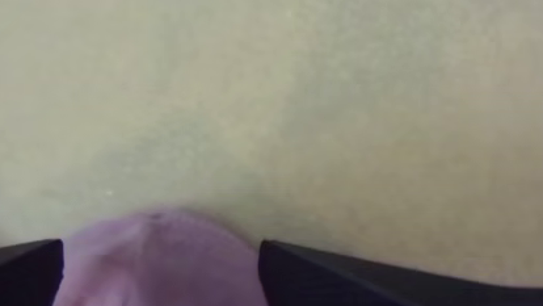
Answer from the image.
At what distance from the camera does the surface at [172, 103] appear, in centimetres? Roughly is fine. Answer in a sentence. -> The surface at [172, 103] sits about 16 centimeters away.
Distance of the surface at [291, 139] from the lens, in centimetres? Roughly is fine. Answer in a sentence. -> The surface at [291, 139] sits about 15 centimeters away.
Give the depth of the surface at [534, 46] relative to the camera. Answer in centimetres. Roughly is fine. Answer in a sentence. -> That's 16 centimeters.
